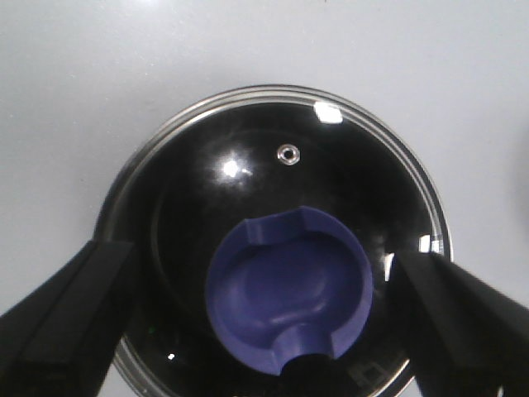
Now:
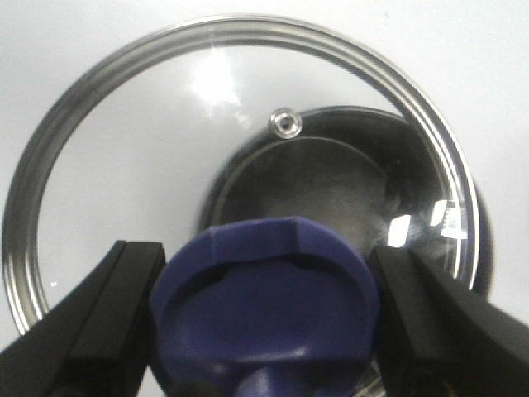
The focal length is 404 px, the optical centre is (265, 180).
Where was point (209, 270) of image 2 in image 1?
on the gripper
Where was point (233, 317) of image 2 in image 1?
moved
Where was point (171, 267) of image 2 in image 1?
on the gripper
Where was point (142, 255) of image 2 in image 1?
on the gripper
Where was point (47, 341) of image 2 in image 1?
on the gripper
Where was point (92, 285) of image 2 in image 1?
on the gripper
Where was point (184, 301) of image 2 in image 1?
on the gripper
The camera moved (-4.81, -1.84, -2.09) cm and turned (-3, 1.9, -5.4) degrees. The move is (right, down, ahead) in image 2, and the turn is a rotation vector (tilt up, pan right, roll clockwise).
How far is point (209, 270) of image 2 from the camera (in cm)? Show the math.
Match in image 1: it moves with the camera, so can't triangulate
Depth by eye ≈ 9.2 cm
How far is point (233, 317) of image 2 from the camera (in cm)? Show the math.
Match in image 1: it moved, so can't triangulate
Depth by eye ≈ 9.4 cm
